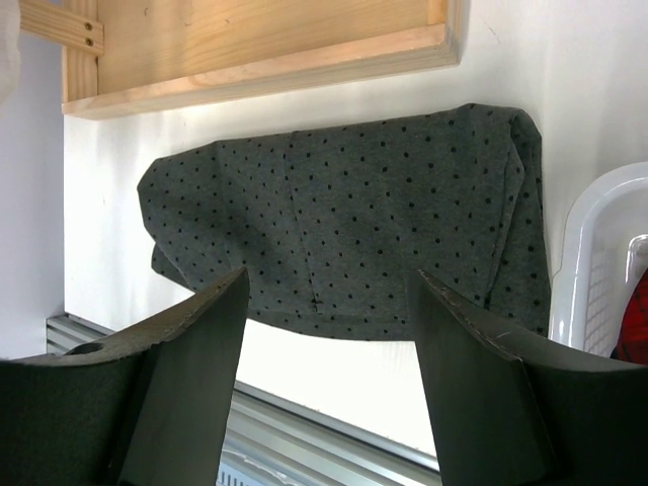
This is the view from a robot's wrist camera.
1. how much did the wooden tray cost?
i can't tell what it cost from a photo.
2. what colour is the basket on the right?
white
3. am i right that the spot at x=344, y=223 is further from camera than pixel x=156, y=78
True or false?
False
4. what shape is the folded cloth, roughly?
it's roughly a rectangle, with uneven edges.
5. Distance of the spot at x=344, y=223 relative to pixel x=128, y=150? I need it in inches.
15.6 in
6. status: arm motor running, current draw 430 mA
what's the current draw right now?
430 mA
